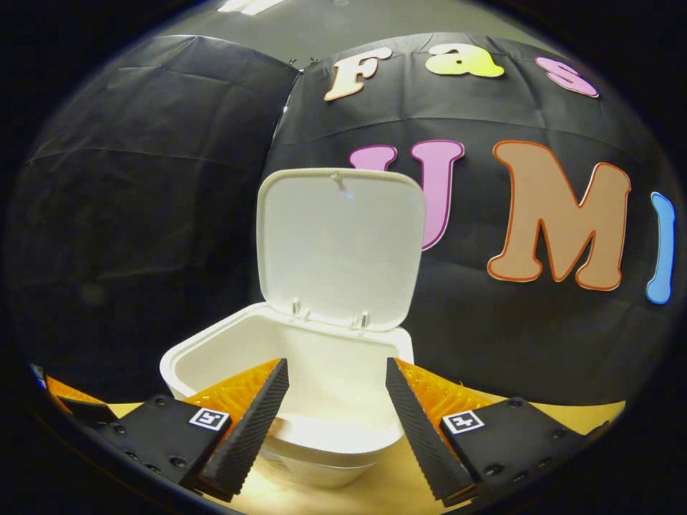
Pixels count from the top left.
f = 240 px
| distance camera to the surface at [401, 351] | 23 cm |
| distance camera to the surface at [276, 393] | 11 cm |
| distance camera to the surface at [202, 180] | 64 cm |
| distance camera to the surface at [394, 306] | 27 cm |
| distance camera to the surface at [407, 260] | 25 cm |
| distance camera to the surface at [339, 111] | 64 cm |
| the surface at [407, 260]–the surface at [401, 351] distance | 11 cm |
